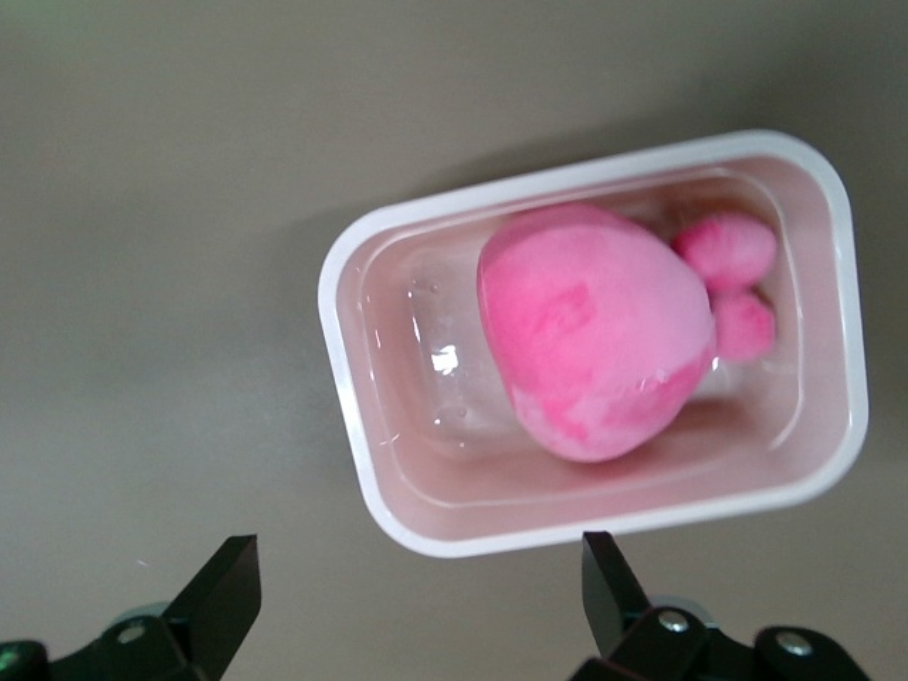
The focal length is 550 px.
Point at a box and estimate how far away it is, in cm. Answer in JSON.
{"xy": [456, 481], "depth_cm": 45.3}
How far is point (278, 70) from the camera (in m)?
0.465
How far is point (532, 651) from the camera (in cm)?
54.3
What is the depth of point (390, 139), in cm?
47.0
